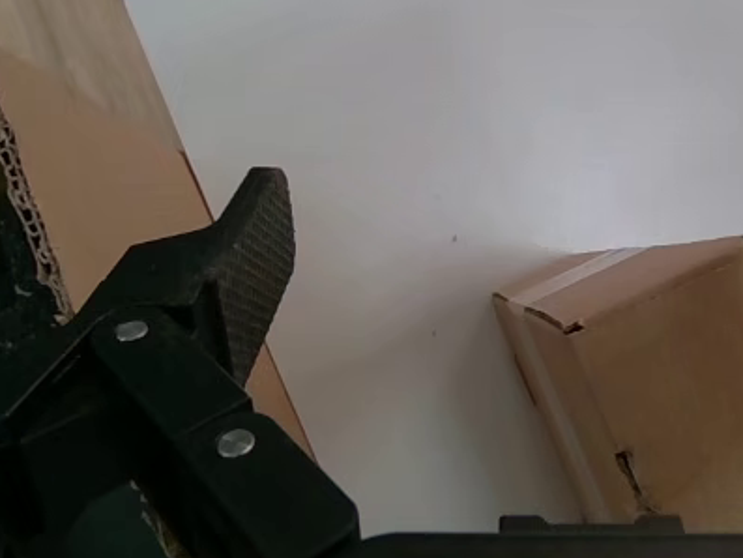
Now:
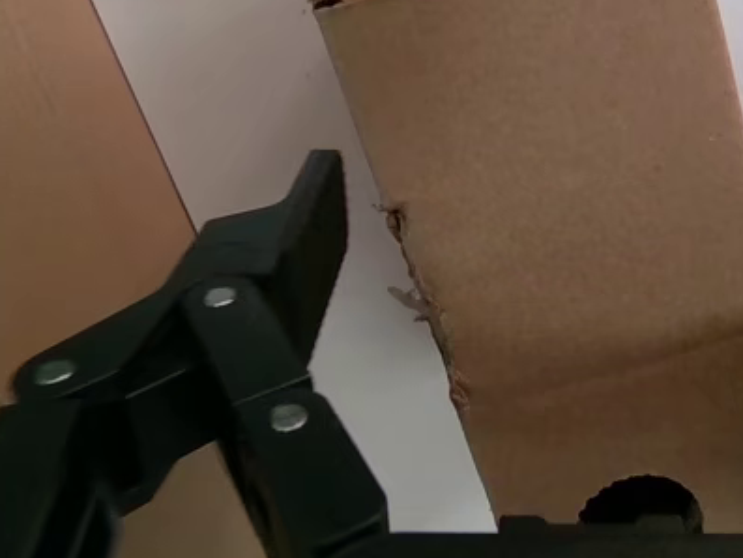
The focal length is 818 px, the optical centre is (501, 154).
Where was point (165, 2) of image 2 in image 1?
[326, 338]
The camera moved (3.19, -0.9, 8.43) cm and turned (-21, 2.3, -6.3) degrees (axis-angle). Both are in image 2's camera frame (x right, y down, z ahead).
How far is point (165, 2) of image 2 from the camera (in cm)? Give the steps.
Same point in image 1: (326, 338)
Lens distortion: small
With the camera's turn undone = (326, 338) rotated by (21, -2.3, 6.3) degrees = (290, 13)
Parallax in x = 290 - 165 = 125 px
Pixels from centre = 290 - 501 = -211 px
Depth = (focal length * move right - pixels from centre * move ahead) / parallax = (818 * 3.19 - (-211) * 8.43) / 125 = (2609.42 - (-1778.73)) / 125 = 4388.15 / 125 = 35.1 cm
